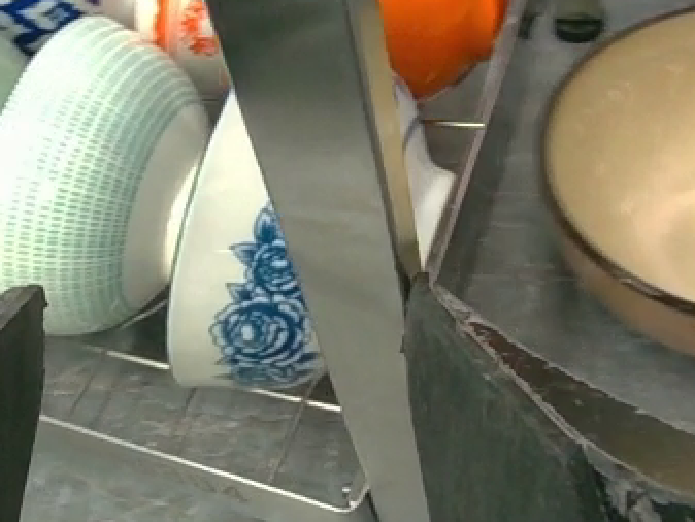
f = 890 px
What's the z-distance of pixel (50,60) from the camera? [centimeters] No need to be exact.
24 cm
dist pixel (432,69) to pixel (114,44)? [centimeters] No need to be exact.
11 cm
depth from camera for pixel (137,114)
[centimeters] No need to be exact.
24 cm
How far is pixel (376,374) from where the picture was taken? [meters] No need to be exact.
0.16 m
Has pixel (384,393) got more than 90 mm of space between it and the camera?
yes
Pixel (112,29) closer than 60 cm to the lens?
yes
